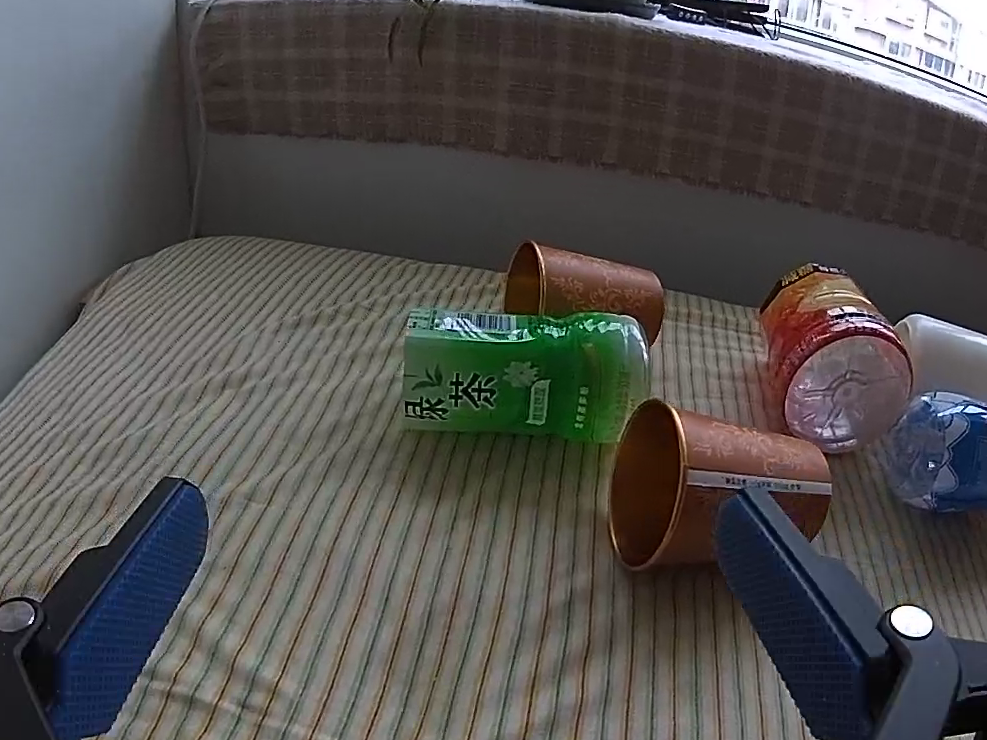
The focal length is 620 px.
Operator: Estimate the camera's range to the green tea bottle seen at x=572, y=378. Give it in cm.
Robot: That's 27.6 centimetres.
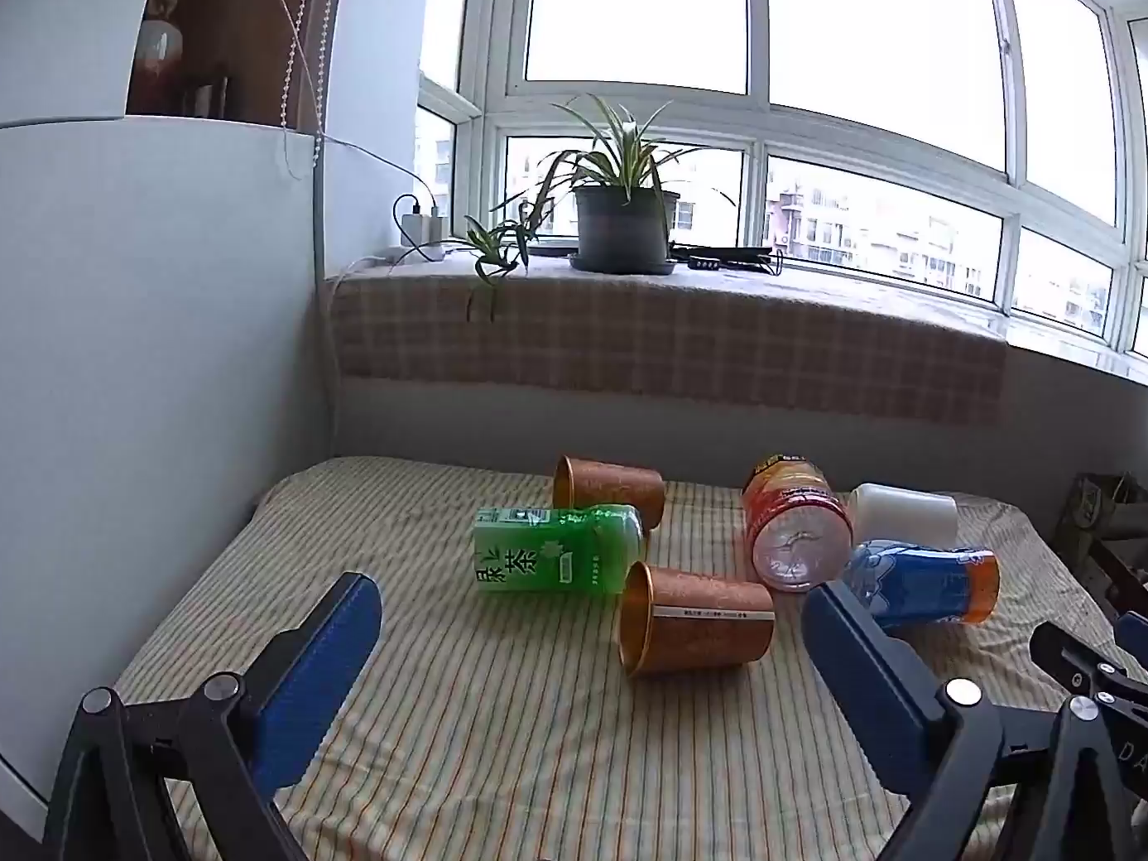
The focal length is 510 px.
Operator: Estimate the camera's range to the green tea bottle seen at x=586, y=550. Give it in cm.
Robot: That's 33.5 centimetres.
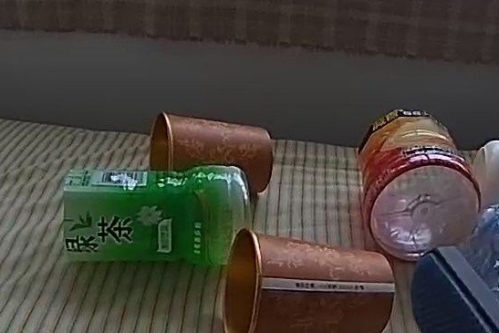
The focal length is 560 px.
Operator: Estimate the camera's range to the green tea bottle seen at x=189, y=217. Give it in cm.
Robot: That's 33.5 centimetres.
